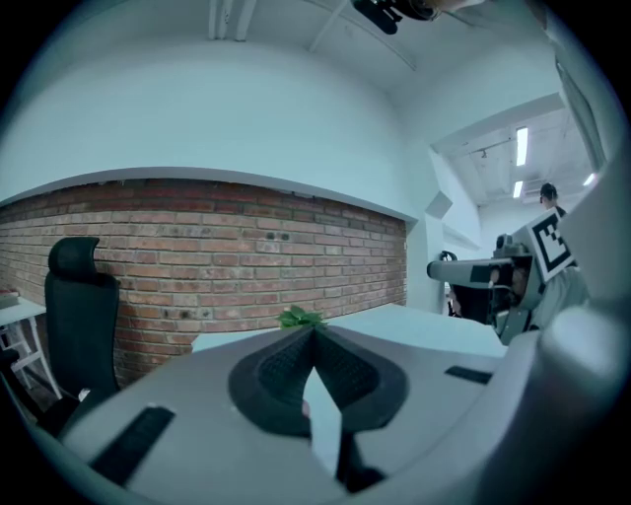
### closest to cam between the point at (x=284, y=143) and the point at (x=388, y=123)?
point at (x=284, y=143)

### How far is the point at (x=195, y=211) from where the picture was taken? Report lengths in centimetres. Roughly is fine.
52

### Ranking the point at (x=298, y=344) and the point at (x=230, y=192) by distance from the camera, which comes out farther?
point at (x=230, y=192)

### Is it the point at (x=358, y=130) or the point at (x=233, y=236) that's farther from the camera?
point at (x=358, y=130)

### The point at (x=233, y=236) is how far from the point at (x=195, y=211)? Report lengths in centimetres. Roughly is fine.
20

### From the point at (x=284, y=143), how far is the point at (x=298, y=344)? Report lengths in centimetres. Roughly is fine.
75

